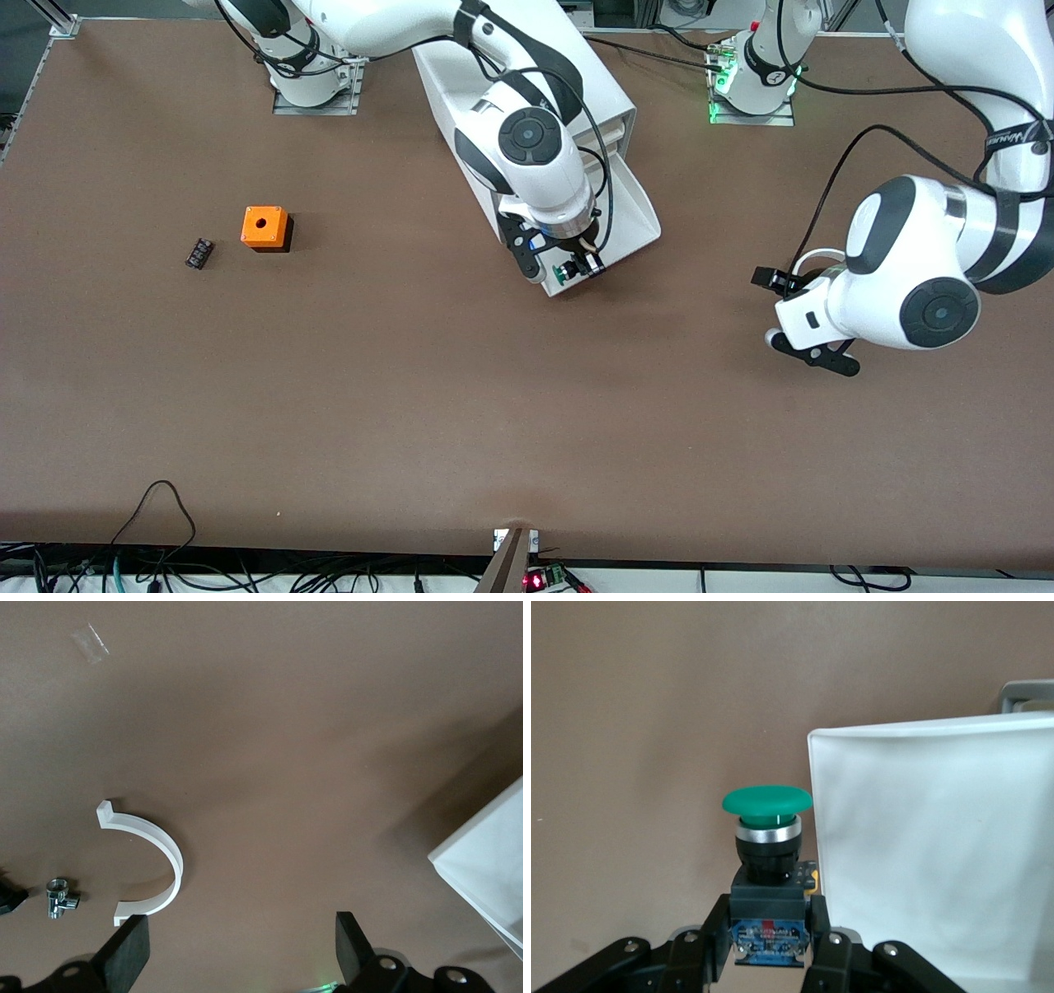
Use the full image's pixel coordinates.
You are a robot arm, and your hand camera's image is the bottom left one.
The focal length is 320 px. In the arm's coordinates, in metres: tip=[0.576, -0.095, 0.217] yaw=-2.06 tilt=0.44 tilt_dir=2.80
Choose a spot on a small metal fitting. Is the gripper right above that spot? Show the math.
Small metal fitting: pixel (58, 896)
Where the gripper would land: (239, 757)
Gap right in the image: about -0.251 m
Gap up in the image: about -0.179 m
Image right, in the arm's axes = (cos(yaw), sin(yaw)) = (cos(-2.06), sin(-2.06)) = (-0.470, -0.883)
Image up, in the arm's axes = (-sin(yaw), cos(yaw)) = (0.883, -0.470)
Move = gap right * image right + gap up * image up = -0.251 * (-0.470, -0.883) + (-0.179) * (0.883, -0.470) = (-0.040, 0.306) m
Target = tip + move = (0.576, -0.095) + (-0.040, 0.306) = (0.536, 0.211) m
Length of the move = sqrt((-0.040)^2 + 0.306^2) = 0.309 m
Lined up (within 0.02 m)? 0.309 >= 0.02, so no
